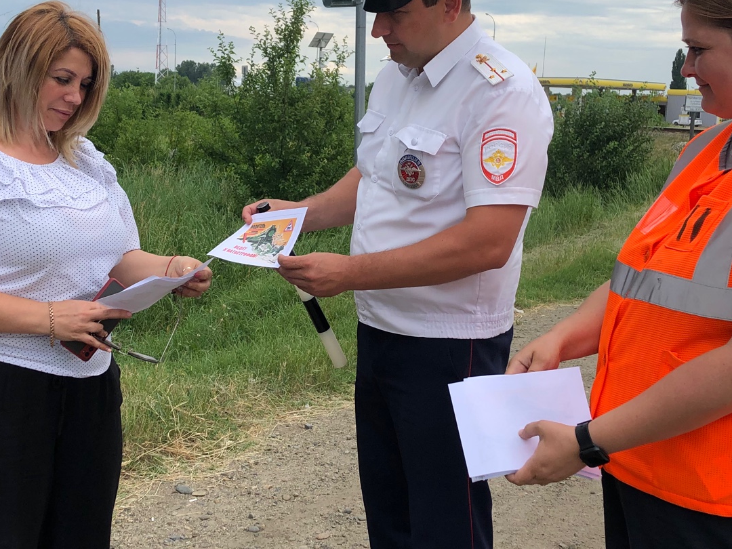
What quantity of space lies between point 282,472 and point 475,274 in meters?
2.55

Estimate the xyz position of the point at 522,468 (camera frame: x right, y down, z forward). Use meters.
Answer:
(0.33, 0.41, 1.95)

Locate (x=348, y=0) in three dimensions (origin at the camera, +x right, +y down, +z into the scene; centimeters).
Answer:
(-14, -219, 710)

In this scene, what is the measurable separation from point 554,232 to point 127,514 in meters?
10.4

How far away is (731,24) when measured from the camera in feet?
5.65

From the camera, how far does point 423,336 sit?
257 cm

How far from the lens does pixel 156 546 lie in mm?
3898

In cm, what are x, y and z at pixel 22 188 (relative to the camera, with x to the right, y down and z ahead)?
(-92, -23, 236)

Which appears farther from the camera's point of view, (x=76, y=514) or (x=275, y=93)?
(x=275, y=93)

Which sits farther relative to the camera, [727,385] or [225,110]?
[225,110]

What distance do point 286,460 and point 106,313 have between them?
2609mm

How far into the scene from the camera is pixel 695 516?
1835mm

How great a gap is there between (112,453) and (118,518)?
1.51 metres

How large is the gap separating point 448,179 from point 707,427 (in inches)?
38.7

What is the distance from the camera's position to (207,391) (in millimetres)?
5448

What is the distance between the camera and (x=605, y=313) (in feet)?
7.02

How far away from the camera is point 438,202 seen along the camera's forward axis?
2.50 m

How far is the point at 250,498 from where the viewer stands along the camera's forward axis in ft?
14.5

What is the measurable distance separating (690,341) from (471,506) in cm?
102

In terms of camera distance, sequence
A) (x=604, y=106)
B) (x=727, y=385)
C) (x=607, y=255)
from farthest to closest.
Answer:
(x=604, y=106), (x=607, y=255), (x=727, y=385)

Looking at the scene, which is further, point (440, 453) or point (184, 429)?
point (184, 429)

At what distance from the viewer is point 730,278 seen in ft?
5.54

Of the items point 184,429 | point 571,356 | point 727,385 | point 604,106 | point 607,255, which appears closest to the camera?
point 727,385
